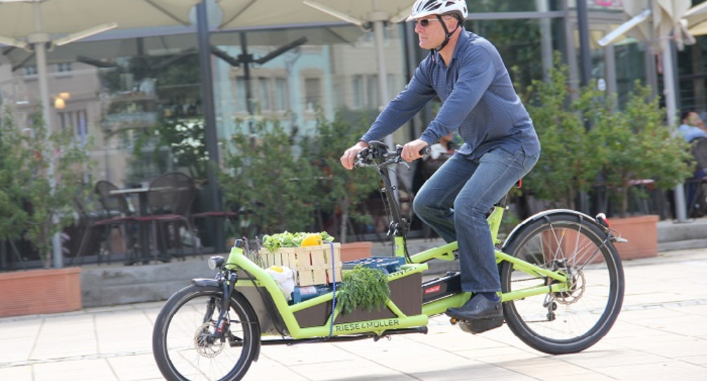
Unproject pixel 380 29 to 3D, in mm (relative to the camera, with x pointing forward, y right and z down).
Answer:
(19250, 248, -1485)

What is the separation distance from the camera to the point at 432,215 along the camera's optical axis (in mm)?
10555

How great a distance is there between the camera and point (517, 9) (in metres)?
23.5

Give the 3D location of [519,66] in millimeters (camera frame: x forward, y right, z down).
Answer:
(23844, 1887, -1408)

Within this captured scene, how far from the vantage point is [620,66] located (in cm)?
2547

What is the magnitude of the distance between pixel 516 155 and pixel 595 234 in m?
1.02

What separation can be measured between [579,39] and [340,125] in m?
5.77

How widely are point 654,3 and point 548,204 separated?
2396 millimetres

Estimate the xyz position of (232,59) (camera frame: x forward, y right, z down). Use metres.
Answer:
(22.08, -1.27, -1.38)

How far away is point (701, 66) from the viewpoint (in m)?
28.7

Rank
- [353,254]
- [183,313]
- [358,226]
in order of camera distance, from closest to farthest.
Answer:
[183,313] → [353,254] → [358,226]

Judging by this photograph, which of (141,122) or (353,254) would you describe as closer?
(353,254)

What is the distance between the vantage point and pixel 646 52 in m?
26.2

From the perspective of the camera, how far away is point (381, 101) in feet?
64.1

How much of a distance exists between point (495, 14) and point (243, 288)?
45.9 feet

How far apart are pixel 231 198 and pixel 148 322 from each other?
10.6 ft

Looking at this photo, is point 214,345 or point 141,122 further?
point 141,122

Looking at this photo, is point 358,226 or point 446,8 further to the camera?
point 358,226

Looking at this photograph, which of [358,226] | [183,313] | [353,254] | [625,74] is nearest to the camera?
[183,313]

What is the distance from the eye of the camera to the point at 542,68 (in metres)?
24.0

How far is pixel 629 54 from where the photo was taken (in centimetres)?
2577

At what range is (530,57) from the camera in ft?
78.4

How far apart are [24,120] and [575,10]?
6.70m
